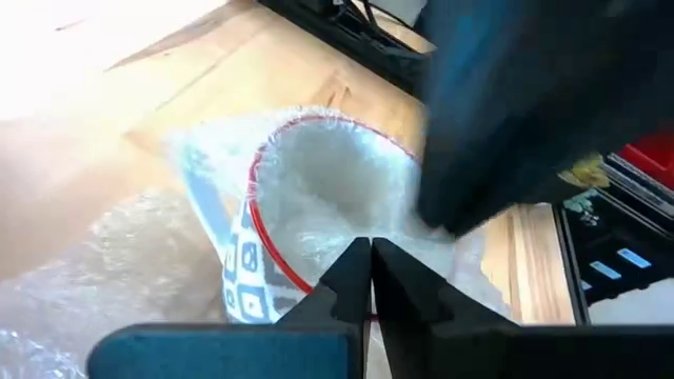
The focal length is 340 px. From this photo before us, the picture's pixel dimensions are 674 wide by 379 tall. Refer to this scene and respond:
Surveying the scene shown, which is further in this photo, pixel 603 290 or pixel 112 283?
pixel 603 290

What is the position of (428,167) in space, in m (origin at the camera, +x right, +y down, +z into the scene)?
(0.028, -0.008, 0.108)

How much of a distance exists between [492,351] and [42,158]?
23.9cm

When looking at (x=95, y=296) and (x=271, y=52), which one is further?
(x=271, y=52)

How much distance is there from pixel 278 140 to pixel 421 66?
320 millimetres

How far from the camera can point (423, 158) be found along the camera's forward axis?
0.111 meters

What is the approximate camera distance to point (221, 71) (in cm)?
29.0

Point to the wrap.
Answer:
(337,211)

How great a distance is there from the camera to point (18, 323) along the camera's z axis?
14.6 centimetres

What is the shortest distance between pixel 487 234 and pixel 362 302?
28.8 cm

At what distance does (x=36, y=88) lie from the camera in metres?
0.209

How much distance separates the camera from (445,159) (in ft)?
0.325

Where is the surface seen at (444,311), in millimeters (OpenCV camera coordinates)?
(19, 22, 62)

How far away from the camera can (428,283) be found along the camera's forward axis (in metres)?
0.073

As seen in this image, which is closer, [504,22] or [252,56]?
[504,22]

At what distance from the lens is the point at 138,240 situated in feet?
0.608

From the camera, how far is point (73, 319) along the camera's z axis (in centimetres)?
15.4

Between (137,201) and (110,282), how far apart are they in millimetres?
49
